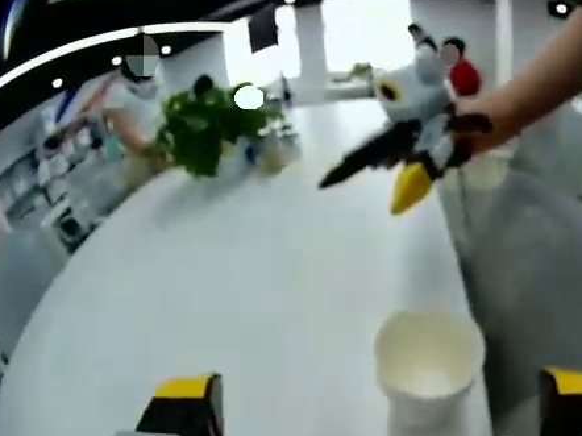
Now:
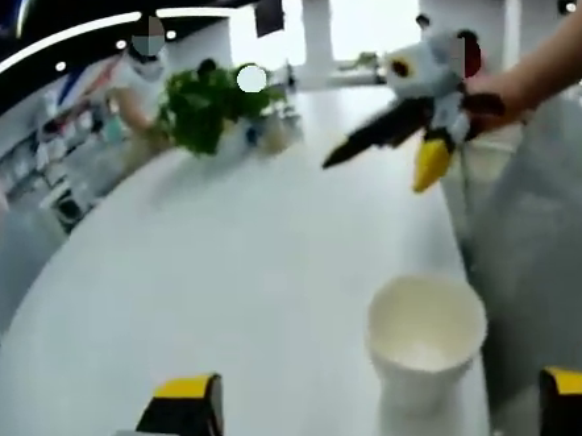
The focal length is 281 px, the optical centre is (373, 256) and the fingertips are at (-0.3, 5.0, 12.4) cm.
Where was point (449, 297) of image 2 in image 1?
[449, 328]
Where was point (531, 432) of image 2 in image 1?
out of view
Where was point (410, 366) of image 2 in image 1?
[418, 394]
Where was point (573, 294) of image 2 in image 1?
[570, 308]
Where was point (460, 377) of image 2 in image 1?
[463, 395]
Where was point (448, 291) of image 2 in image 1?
[448, 323]
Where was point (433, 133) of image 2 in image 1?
[415, 157]
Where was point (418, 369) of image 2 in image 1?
[425, 397]
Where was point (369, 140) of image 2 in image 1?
[364, 161]
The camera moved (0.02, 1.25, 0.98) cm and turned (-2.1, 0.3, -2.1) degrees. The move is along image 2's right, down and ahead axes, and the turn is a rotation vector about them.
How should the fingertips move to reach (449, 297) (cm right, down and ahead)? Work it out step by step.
Match in image 1: (449, 328)
Lens distortion: too large to triangulate
Depth by eye ≈ 17.5 cm
Right of the camera ≈ 4.9 cm
Down from the camera ≈ 2.6 cm
Offset = (right, down, depth) − fingertips = (4.9, 2.6, 17.5) − (-0.3, 5.0, 12.4) = (5.2, -2.4, 5.1) cm
Between the fingers? no
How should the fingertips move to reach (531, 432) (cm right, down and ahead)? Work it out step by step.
Match in image 1: out of view, so can't triangulate
Depth by eye ≈ 18.0 cm
Right of the camera ≈ 13.7 cm
Down from the camera ≈ 15.3 cm
Offset = (right, down, depth) − fingertips = (13.7, 15.3, 18.0) − (-0.3, 5.0, 12.4) = (14.0, 10.3, 5.6) cm
Between the fingers? no
